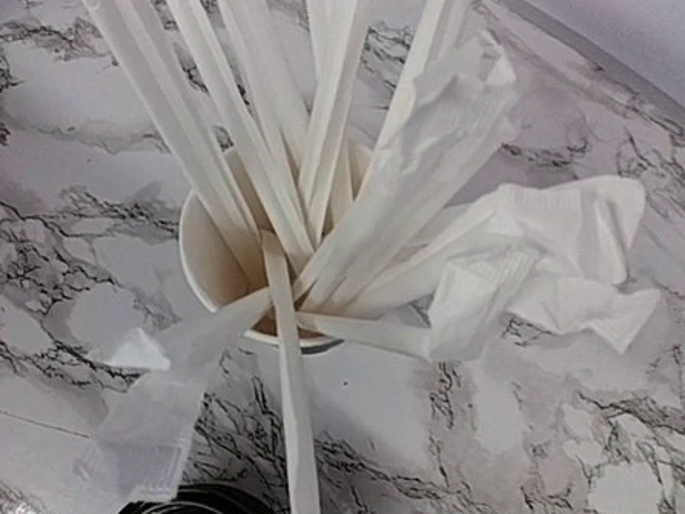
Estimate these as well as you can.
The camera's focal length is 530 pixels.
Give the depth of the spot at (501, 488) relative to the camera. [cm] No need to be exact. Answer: 27 centimetres
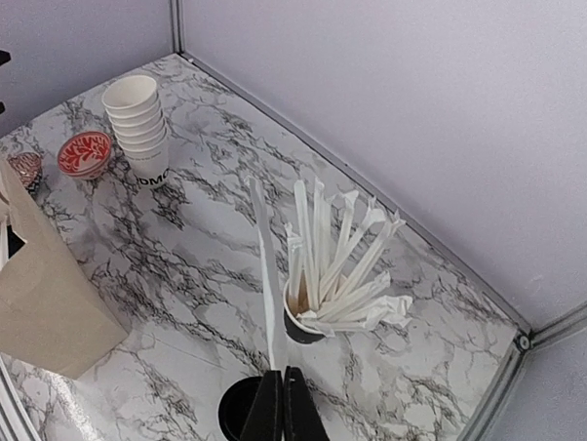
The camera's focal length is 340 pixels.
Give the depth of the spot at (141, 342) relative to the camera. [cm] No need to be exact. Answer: 42 centimetres
